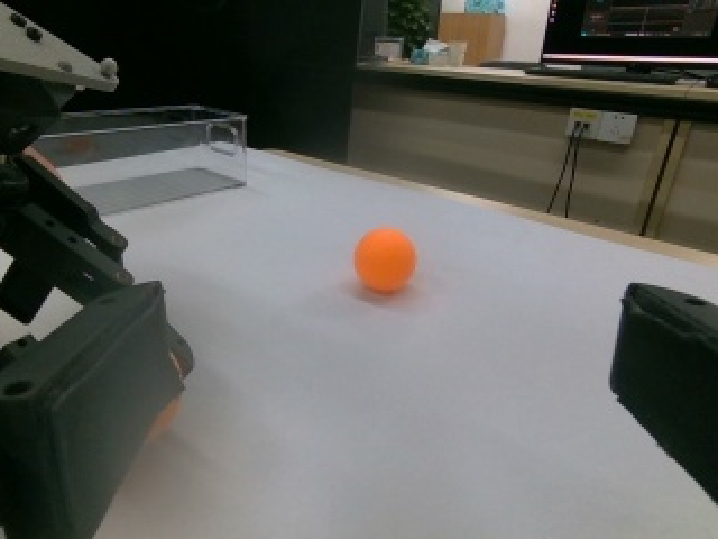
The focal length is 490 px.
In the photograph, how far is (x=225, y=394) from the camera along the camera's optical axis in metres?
0.221

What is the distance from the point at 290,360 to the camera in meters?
0.246

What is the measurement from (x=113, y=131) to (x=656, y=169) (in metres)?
1.424

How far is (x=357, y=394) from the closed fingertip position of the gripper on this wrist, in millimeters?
124

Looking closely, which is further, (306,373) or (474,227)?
(474,227)

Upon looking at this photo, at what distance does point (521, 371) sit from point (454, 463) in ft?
0.249

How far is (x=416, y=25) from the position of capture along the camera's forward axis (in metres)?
2.095

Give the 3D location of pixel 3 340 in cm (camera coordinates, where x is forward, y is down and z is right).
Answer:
(25.0, 3.7, -18.8)

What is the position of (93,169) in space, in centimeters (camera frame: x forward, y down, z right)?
(39.2, -8.2, -21.8)

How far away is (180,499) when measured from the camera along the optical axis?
17.0cm

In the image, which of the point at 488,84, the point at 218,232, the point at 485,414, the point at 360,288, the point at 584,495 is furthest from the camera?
the point at 488,84

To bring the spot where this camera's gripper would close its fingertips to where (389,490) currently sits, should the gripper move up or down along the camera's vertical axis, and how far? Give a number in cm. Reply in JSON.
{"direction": "down", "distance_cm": 7.4}

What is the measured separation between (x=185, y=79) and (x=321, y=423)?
0.985 meters

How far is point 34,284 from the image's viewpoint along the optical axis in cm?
19.5

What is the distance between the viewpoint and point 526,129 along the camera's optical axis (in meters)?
1.533

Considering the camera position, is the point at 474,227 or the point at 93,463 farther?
the point at 474,227

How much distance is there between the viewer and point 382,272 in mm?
299

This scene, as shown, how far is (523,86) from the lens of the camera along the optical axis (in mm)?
1499

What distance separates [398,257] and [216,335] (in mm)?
116

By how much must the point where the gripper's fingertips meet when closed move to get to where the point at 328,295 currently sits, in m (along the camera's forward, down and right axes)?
(0.198, 0.010, -0.025)

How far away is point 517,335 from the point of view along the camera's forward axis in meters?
0.278

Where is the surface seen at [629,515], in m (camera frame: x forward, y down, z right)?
(0.174, 0.087, 0.096)

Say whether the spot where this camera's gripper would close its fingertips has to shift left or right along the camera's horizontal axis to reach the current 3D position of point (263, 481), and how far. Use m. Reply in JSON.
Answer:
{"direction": "left", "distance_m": 0.041}

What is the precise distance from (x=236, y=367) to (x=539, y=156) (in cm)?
149.1

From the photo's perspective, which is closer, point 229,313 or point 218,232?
point 229,313

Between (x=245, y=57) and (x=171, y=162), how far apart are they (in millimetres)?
758

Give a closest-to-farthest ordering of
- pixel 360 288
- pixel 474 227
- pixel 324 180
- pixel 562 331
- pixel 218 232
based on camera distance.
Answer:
pixel 562 331, pixel 360 288, pixel 218 232, pixel 474 227, pixel 324 180
